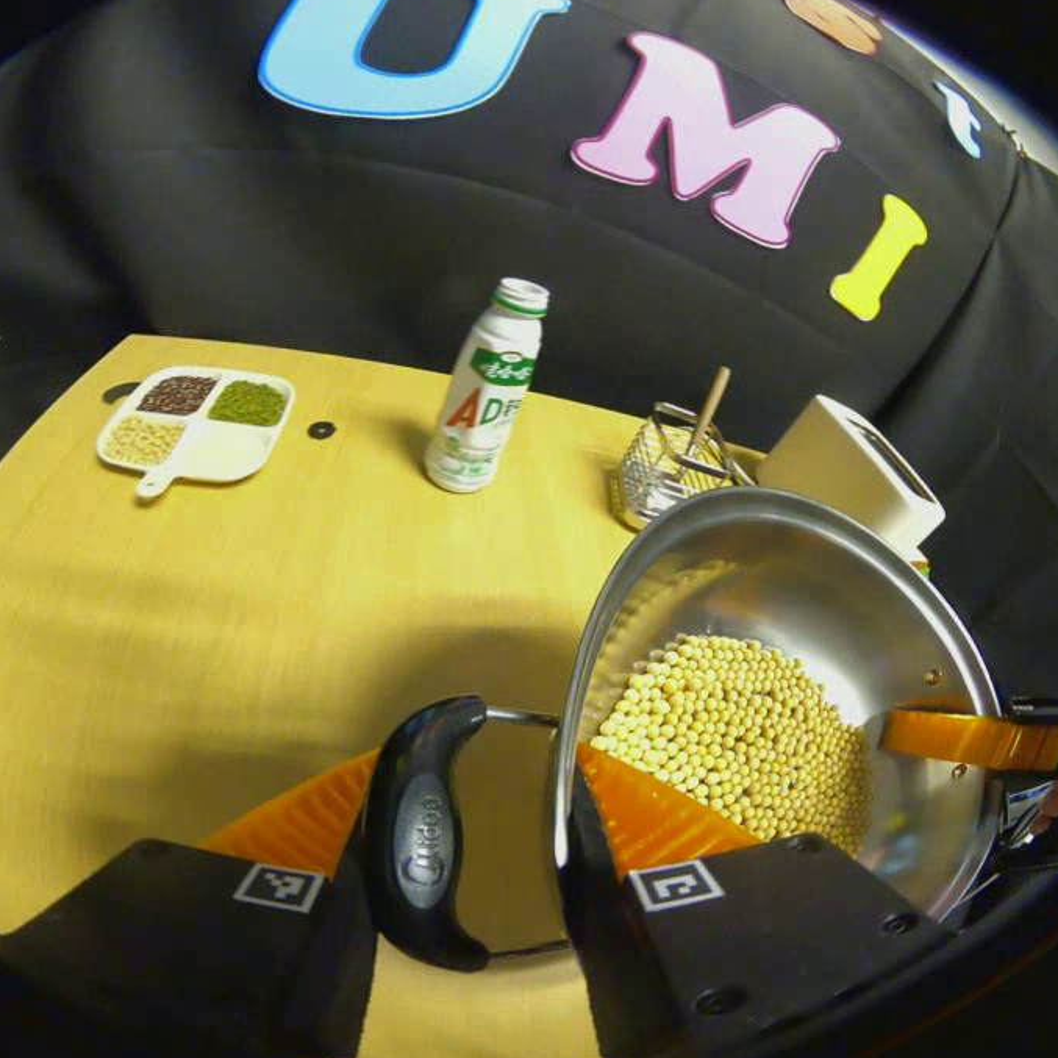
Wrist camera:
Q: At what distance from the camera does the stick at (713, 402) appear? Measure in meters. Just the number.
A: 0.451
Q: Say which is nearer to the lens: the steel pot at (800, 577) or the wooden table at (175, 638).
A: steel pot
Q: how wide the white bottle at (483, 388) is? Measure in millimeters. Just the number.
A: 59
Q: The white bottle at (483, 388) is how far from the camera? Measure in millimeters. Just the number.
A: 357
